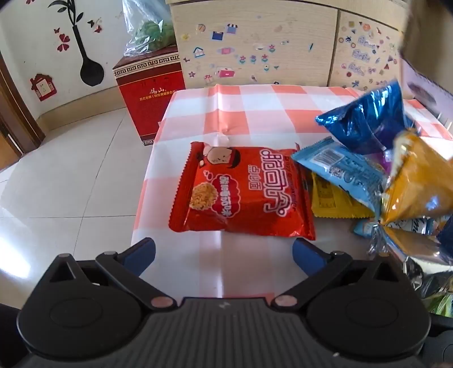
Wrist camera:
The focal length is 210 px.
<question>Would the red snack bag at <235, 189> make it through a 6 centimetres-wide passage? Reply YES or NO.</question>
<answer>NO.</answer>
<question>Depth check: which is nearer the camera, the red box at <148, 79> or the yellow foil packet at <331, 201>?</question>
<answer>The yellow foil packet.</answer>
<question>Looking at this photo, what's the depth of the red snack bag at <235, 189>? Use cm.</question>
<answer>Around 15 centimetres.</answer>
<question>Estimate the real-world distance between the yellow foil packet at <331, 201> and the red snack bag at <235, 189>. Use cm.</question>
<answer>Around 8 centimetres.</answer>
